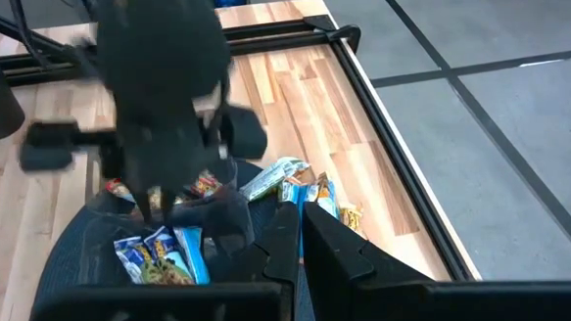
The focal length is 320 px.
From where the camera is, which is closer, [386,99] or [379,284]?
[379,284]

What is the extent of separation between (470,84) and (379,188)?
69.80 inches

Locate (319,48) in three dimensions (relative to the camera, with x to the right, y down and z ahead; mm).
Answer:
(75, -246, 708)

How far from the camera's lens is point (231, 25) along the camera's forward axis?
72.9 centimetres

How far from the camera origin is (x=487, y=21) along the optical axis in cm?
231.8

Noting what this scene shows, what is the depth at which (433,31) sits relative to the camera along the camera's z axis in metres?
2.215

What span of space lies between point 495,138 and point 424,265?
1566mm

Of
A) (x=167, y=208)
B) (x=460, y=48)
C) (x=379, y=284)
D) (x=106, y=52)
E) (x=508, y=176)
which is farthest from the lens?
(x=460, y=48)

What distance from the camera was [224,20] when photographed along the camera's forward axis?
74.2cm

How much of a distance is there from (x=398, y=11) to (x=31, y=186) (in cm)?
248.9

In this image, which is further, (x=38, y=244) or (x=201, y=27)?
(x=38, y=244)

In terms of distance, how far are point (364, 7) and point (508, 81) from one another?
42.28 inches

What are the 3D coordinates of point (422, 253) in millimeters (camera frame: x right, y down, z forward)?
(194, 133, 457)

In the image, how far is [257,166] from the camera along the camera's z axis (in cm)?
52.2

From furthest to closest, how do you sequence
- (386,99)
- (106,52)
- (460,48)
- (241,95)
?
1. (460,48)
2. (386,99)
3. (241,95)
4. (106,52)

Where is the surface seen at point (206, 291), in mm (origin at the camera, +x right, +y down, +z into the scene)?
(-9, 14, 34)

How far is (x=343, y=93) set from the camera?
632 mm

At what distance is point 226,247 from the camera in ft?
1.453

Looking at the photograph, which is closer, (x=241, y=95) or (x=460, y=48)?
(x=241, y=95)

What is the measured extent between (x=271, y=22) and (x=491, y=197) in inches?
52.46

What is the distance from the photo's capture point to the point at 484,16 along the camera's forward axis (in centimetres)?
234.7

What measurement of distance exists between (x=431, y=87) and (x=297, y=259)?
6.766ft

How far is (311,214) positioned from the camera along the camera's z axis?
0.306 ft
